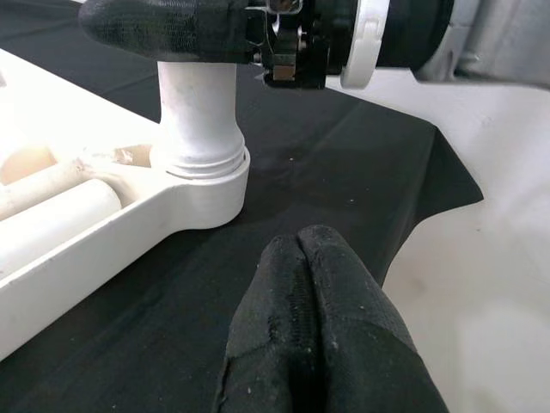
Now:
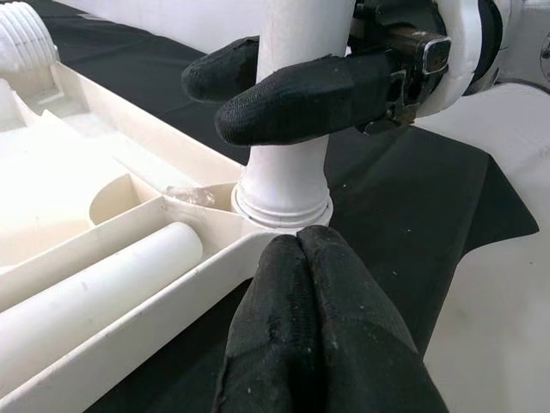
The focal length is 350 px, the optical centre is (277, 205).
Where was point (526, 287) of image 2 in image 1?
[473, 253]
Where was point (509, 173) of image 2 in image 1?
[454, 143]
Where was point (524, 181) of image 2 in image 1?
[468, 150]
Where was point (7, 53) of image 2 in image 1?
out of view
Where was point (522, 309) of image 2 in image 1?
[470, 274]
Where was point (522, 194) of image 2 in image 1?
[467, 164]
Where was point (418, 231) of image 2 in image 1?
[362, 200]
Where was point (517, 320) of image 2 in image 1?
[467, 285]
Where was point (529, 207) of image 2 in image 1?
[474, 176]
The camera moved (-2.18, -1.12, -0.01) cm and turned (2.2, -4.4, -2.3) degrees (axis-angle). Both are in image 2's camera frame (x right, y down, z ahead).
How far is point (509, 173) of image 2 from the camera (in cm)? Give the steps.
Match in image 1: (454, 143)
Lens distortion: small
Corrected for the turn = (454, 143) rotated by (-2.2, 4.4, 2.3) degrees = (490, 162)
Disparity in x = 490 - 509 = -19 px
Pixels from centre = 490 - 277 = 213 px
Depth = (focal length * move right - pixels from centre * move ahead) / disparity = (350 * (-2.18) - 213 * (-0.01)) / (-19) = (-763 - (-2.13)) / (-19) = -760.87 / (-19) = 40.0 cm
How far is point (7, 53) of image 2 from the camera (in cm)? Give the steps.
Match in image 1: out of view, so can't triangulate
Depth by eye: about 31.2 cm
